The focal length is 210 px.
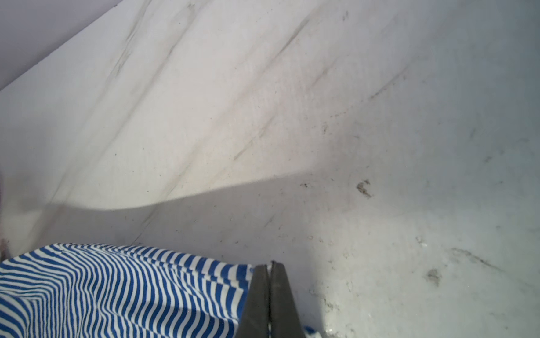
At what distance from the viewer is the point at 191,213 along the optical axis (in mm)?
180

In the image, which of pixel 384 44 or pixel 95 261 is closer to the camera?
pixel 384 44

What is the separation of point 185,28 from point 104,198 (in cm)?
18.6

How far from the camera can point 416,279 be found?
0.121 metres

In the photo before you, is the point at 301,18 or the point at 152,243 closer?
the point at 301,18

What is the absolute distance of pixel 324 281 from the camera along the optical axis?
0.458 ft

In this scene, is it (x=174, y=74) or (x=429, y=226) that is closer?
(x=429, y=226)

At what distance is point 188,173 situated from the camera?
0.181m

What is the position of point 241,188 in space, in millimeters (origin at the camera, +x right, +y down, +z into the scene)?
(-23, 14, 162)

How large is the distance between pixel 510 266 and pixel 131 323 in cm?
27.9

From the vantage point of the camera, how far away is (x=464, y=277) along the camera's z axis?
0.372 ft

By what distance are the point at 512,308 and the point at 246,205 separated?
0.153m

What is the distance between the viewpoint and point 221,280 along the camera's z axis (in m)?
0.150

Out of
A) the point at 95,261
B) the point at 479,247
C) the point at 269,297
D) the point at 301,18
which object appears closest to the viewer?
the point at 269,297

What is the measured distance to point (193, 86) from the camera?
0.178 metres

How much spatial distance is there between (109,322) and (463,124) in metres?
0.326

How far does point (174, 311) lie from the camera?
0.181 meters

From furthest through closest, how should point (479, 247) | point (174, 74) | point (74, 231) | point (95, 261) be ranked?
1. point (74, 231)
2. point (95, 261)
3. point (174, 74)
4. point (479, 247)

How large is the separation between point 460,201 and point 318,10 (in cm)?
14.0

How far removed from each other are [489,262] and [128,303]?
0.273 m

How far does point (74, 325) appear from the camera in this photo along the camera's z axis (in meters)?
0.235

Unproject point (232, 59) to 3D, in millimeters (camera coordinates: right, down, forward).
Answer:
(-31, -84, 164)

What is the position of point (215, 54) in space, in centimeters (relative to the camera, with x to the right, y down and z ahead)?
(-4.7, -9.1, 16.9)
